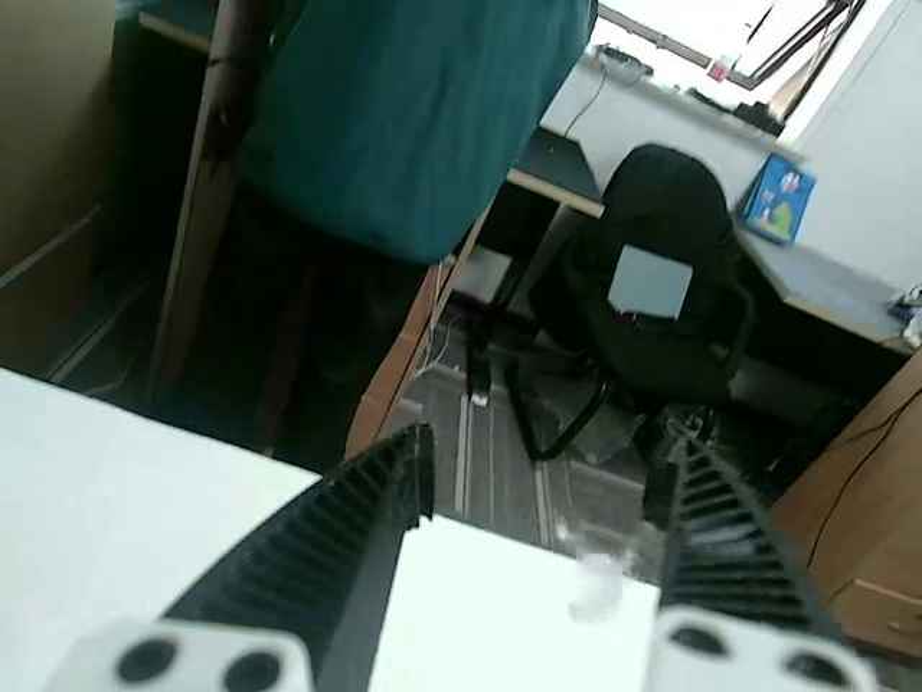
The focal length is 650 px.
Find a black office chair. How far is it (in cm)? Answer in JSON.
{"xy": [666, 195], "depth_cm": 228.2}
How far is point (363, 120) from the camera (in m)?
0.965
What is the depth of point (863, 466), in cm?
196.0
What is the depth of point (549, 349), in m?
2.810
